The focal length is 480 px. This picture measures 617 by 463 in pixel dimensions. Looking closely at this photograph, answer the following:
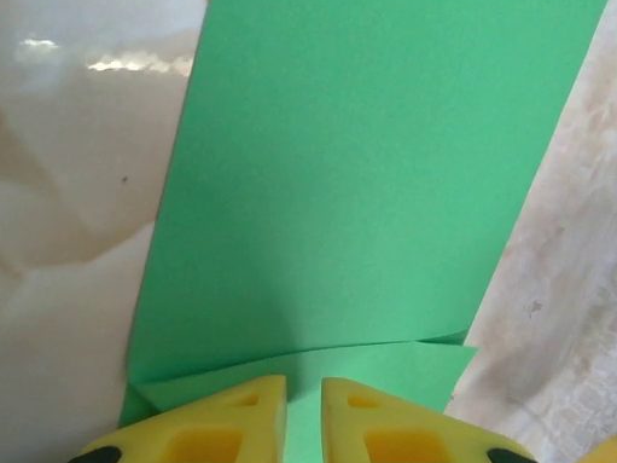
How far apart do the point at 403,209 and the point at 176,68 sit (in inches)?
2.24

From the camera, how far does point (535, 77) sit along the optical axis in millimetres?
118

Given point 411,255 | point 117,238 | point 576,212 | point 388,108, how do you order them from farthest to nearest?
1. point 576,212
2. point 411,255
3. point 388,108
4. point 117,238

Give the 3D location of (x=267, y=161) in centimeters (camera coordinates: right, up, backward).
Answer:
(-0.6, 1.1, -7.3)

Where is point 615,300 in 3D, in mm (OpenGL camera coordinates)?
(165, -37, -256)

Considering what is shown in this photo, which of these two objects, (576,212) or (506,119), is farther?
(576,212)

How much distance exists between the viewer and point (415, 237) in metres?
0.107

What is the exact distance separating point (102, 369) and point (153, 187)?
2.7cm

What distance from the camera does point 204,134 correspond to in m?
0.065

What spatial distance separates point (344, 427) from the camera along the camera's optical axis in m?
0.070

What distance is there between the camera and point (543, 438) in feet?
0.847

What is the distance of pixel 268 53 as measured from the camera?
0.067 metres

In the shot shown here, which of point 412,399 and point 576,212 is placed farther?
point 576,212

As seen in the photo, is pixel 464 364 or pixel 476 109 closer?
pixel 476 109

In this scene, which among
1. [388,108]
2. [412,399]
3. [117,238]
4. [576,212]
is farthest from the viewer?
[576,212]

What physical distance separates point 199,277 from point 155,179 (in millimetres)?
17

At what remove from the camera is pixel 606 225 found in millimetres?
200

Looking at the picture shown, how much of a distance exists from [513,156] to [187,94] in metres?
0.094

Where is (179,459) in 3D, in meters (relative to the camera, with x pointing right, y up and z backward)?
(-0.019, -0.034, -0.071)

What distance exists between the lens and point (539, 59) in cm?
11.6

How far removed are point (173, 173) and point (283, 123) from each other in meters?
0.019

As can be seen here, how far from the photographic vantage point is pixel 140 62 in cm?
5.7

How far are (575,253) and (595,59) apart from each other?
0.078 metres
